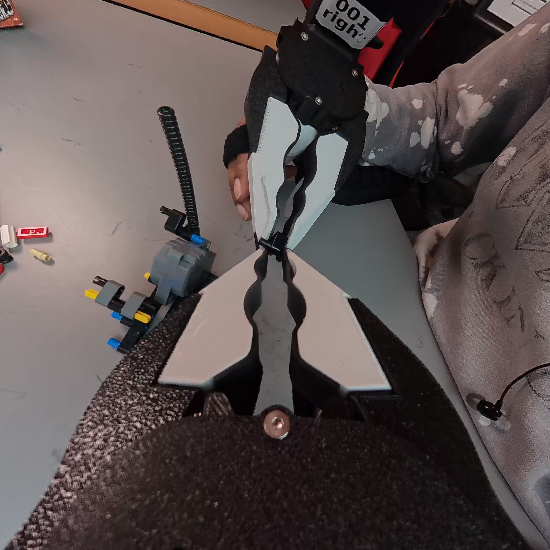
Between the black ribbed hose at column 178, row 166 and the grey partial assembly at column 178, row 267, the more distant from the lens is the grey partial assembly.
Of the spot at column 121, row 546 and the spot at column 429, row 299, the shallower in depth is the spot at column 121, row 546.
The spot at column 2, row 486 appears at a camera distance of 11.3 cm.
